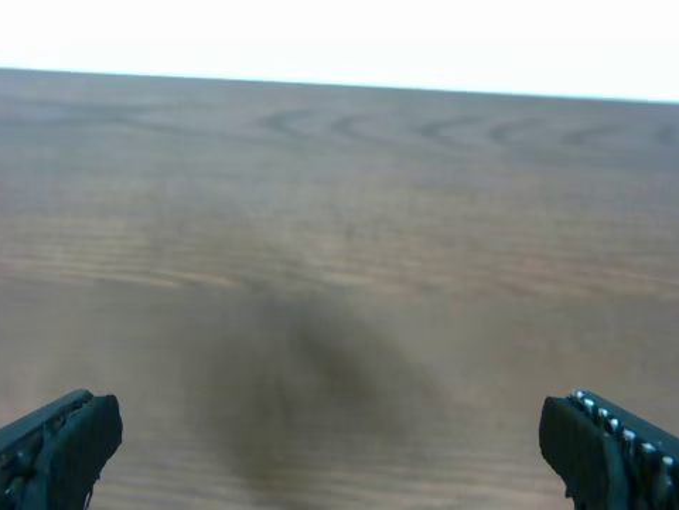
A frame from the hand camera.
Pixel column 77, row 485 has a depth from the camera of 0.082 m.
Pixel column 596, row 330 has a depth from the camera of 0.424 m.
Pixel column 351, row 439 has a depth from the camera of 0.347 m.
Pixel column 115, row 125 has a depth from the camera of 0.553 m.
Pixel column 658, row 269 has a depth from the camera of 0.478 m.
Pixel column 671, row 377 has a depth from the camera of 0.400 m.
